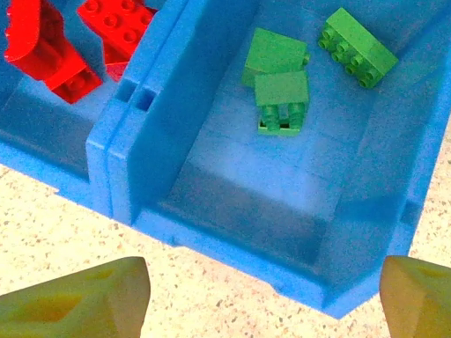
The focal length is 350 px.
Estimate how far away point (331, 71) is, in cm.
29.8
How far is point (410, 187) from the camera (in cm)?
17.1
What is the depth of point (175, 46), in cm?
17.9
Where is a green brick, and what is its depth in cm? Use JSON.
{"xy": [351, 45], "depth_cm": 27.1}
